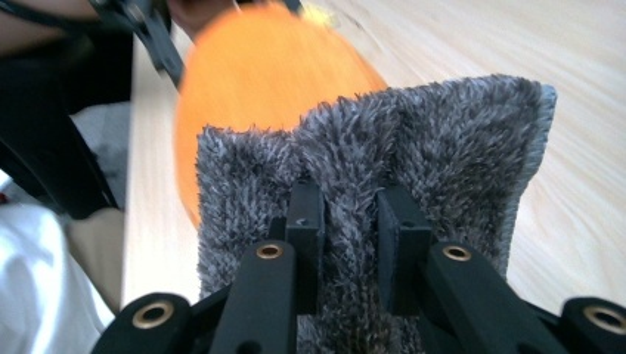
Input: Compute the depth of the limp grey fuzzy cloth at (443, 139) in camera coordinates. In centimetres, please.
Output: 9 cm.
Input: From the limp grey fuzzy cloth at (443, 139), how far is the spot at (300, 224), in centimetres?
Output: 5 cm.
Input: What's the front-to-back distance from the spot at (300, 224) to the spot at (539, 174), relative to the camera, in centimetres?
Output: 13 cm.
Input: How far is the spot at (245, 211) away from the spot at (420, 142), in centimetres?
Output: 5 cm.
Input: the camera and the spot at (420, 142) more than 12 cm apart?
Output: No.
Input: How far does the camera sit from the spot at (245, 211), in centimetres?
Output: 9 cm.
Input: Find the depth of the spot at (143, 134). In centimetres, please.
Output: 29 cm.
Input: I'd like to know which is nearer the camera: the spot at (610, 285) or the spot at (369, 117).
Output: The spot at (369, 117).
